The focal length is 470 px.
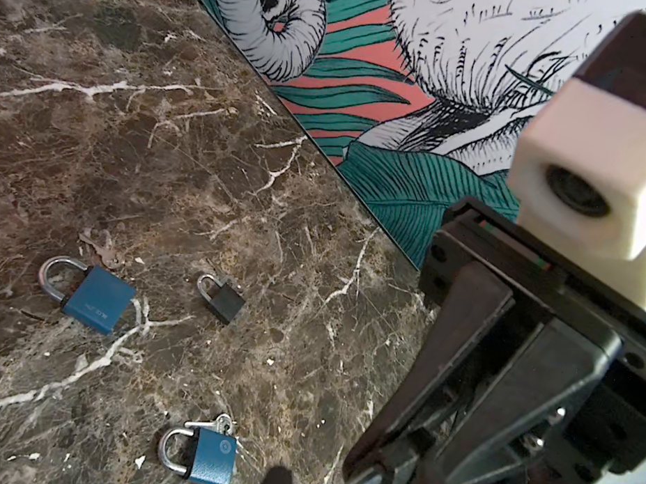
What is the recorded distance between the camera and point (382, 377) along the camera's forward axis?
22.71 inches

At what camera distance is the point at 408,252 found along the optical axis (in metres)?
0.820

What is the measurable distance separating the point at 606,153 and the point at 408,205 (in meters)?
0.690

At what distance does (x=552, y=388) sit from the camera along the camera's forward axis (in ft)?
0.459

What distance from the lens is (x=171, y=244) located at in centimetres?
48.1

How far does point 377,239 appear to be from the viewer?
712 millimetres

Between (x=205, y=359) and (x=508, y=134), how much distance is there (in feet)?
1.636

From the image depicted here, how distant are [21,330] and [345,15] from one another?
22.69 inches

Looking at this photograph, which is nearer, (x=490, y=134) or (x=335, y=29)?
(x=490, y=134)

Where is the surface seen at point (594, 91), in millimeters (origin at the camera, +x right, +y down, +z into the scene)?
(63, -33, 104)

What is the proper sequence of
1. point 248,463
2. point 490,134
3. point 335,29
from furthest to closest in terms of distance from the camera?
1. point 335,29
2. point 490,134
3. point 248,463

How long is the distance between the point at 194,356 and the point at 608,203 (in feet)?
1.296

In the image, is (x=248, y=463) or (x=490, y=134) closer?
(x=248, y=463)

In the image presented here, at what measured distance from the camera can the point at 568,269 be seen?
163 millimetres

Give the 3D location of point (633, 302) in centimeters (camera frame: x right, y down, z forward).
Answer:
(10.4, 1.9, 15.3)

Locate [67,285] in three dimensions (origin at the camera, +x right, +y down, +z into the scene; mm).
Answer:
(-208, 33, 399)

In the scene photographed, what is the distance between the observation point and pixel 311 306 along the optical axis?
0.560 m

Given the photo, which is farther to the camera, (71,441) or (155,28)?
(155,28)

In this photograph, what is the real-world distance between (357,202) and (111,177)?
36.5cm

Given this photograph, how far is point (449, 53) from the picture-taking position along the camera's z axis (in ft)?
2.148

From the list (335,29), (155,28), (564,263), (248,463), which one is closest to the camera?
(564,263)

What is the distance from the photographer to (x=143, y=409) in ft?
1.279

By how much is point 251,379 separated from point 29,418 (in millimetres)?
181
